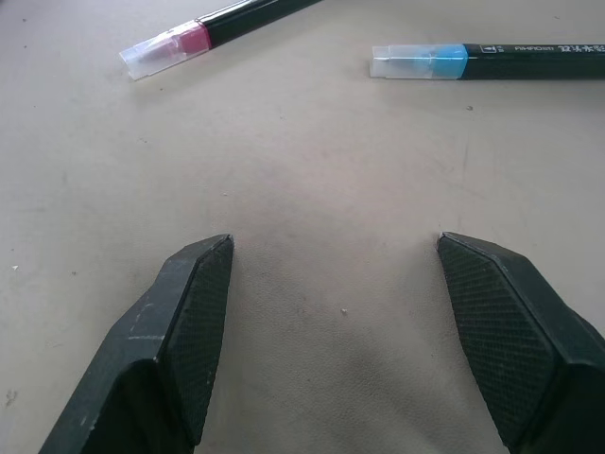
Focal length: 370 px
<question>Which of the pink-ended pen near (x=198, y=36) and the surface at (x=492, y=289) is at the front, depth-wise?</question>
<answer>the surface at (x=492, y=289)</answer>
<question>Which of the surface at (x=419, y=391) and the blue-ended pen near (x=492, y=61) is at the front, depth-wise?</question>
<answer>the surface at (x=419, y=391)</answer>
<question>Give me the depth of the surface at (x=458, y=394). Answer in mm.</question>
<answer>roughly 86 mm</answer>
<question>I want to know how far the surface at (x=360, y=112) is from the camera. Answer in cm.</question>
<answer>roughly 13.0 cm</answer>
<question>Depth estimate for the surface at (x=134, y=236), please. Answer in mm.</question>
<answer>roughly 107 mm</answer>
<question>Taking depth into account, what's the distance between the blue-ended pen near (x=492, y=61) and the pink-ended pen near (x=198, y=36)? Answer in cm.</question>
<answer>roughly 11.0 cm</answer>
